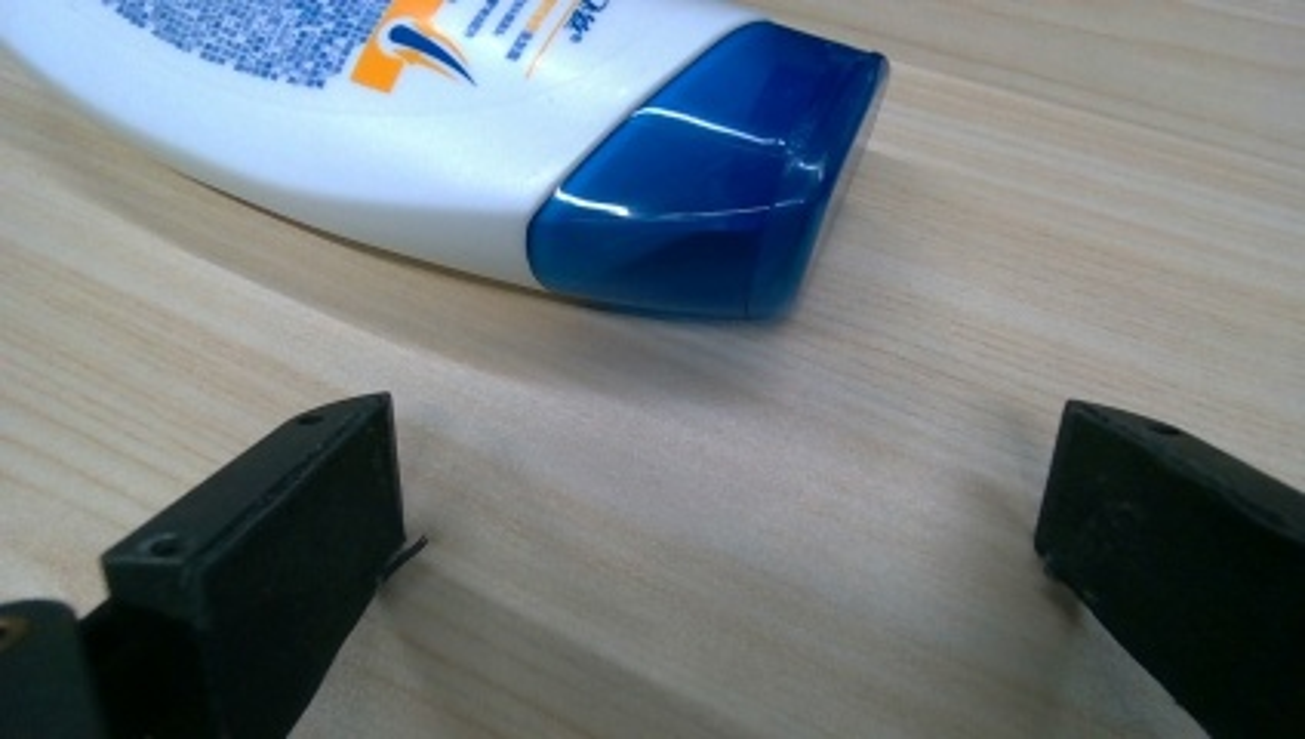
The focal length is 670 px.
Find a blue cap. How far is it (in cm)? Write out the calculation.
Position in the image: (678, 226)
Endpoints: (617, 129), (822, 220)
Size in the image = √((822 - 617)² + (220 - 129)²) = 224 px
Actual size ≈ 3.1 cm
Depth = focal length × actual size / size in the image = 670 × 3.1 / 224 = 9.3 cm
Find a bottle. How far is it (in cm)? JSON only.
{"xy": [586, 149], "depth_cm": 9.2}
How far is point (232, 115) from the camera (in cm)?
10.2
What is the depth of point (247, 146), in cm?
10.3
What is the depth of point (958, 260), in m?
0.12
